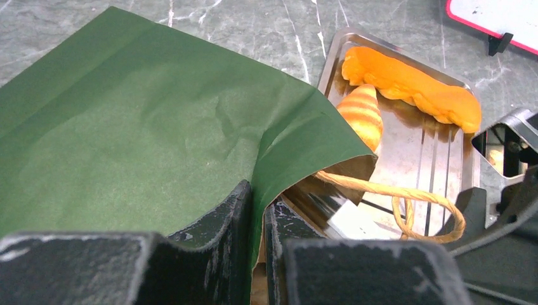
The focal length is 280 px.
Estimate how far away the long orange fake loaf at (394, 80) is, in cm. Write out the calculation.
Real size ≈ 21.6 cm
Edges: (344, 59), (481, 117)
Size in the image = √((481 − 344)² + (117 − 59)²) = 149 px
Depth = focal length × real size / size in the image = 280 × 21.6 / 149 = 40.6 cm
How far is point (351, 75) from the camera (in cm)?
38.2
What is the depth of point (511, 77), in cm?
48.2
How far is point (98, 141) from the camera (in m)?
0.251
